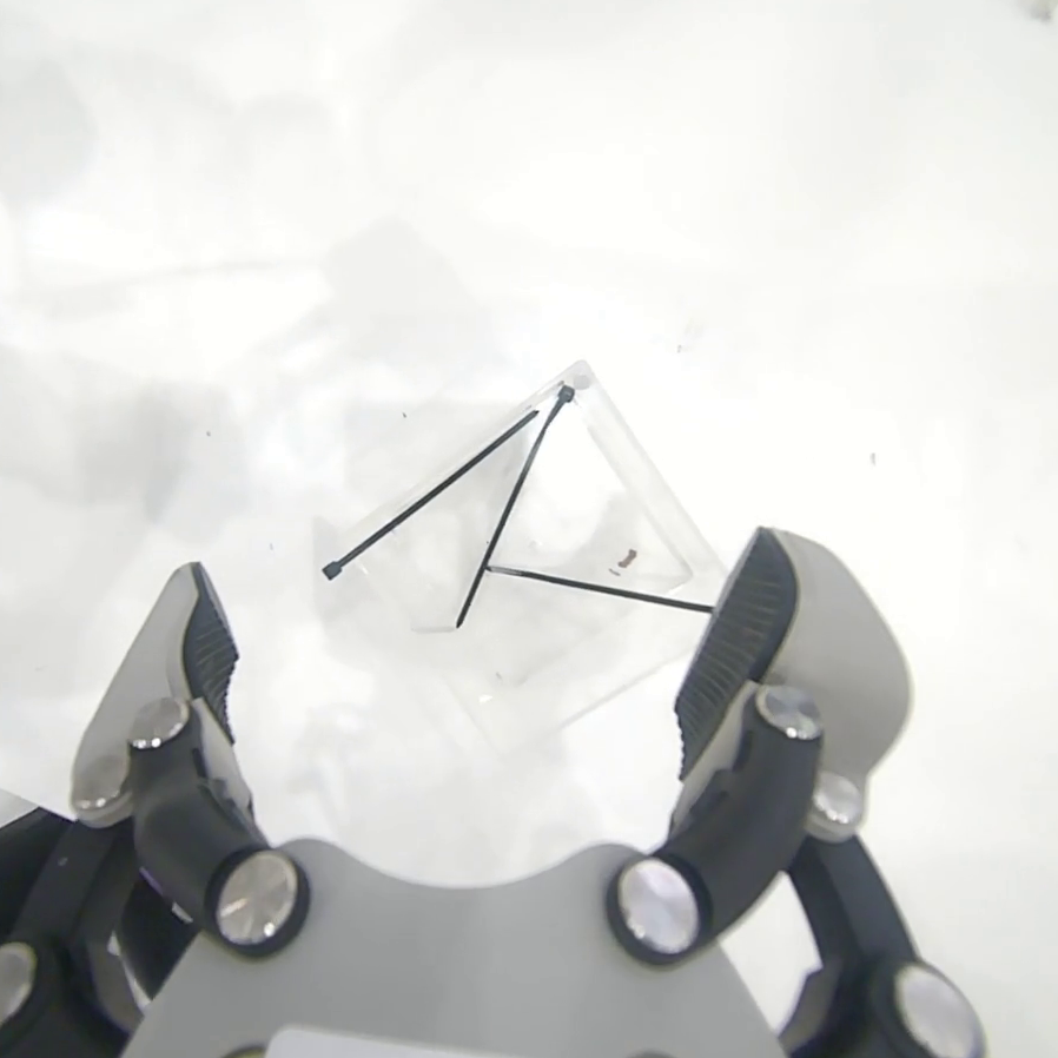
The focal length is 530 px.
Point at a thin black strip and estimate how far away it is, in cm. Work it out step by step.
Location: (336, 567)
Opposite edges: (324, 575), (538, 414)
Span in pixels = √((538 − 324)² + (575 − 414)²) = 268 px
Physical span ≈ 10.6 cm
Depth = focal length × physical span ÷ span in pixels = 530 × 10.6 ÷ 268 = 21.0 cm
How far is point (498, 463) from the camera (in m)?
0.200
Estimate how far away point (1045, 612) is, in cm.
18.8
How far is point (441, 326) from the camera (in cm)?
19.5
